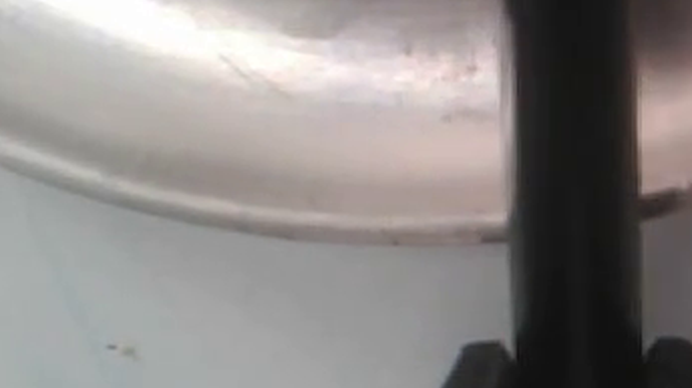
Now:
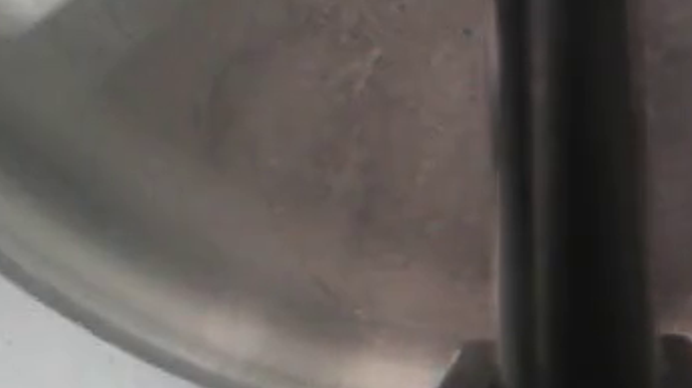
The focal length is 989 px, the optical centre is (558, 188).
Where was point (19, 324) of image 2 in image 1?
out of view
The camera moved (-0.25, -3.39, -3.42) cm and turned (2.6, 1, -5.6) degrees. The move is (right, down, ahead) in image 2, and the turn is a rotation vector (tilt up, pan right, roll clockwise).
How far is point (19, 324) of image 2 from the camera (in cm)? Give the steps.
Same point in image 1: out of view, so can't triangulate
Estimated depth ≈ 18.7 cm
